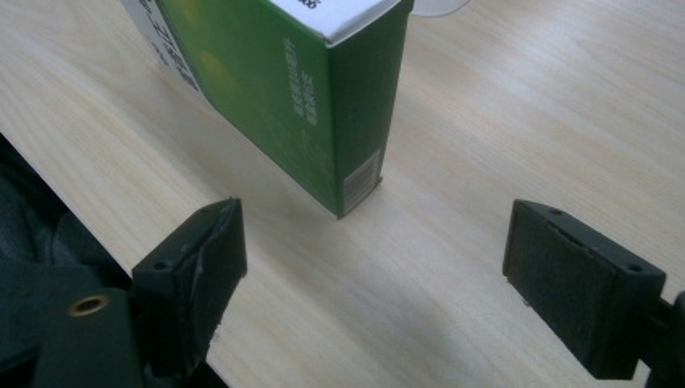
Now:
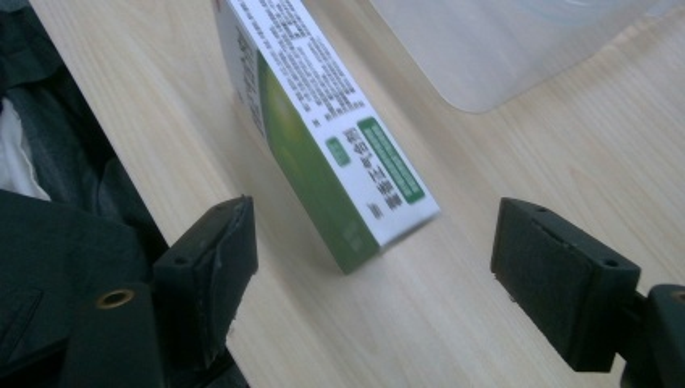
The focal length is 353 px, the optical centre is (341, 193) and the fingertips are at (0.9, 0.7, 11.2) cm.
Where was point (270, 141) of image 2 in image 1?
[208, 96]
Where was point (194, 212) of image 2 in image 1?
[130, 196]
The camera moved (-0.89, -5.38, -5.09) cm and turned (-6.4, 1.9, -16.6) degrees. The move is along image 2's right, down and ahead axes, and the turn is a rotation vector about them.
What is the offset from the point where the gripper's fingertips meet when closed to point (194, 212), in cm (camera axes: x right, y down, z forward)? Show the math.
Same point in image 1: (130, 196)
Lens distortion: small
With the camera's turn undone = (130, 196) rotated by (6.4, -1.9, 16.6) degrees = (125, 92)
Parallax in y = 92 − 212 = -120 px
Pixels from centre = 92 − 193 = -101 px
Depth = (focal length × move down − pixels from centre × move ahead) ÷ parallax = (353 × (-5.38) − (-101) × (-5.09)) ÷ (-120) = (-1899.14 − 514.09) ÷ (-120) = -2413.23 ÷ (-120) = 20.1 cm
Right of the camera = (x − centre x) × depth ÷ focal length = (194 − 341) × 20.1 ÷ 353 = -8.4 cm
Down from the camera = (y − centre y) × depth ÷ focal length = (212 − 193) × 20.1 ÷ 353 = 1.1 cm
Offset = (right, down, depth) − fingertips = (-8.4, 1.1, 20.1) − (0.9, 0.7, 11.2) = (-9.3, 0.4, 8.9) cm
Is that point where the fingertips would close? no
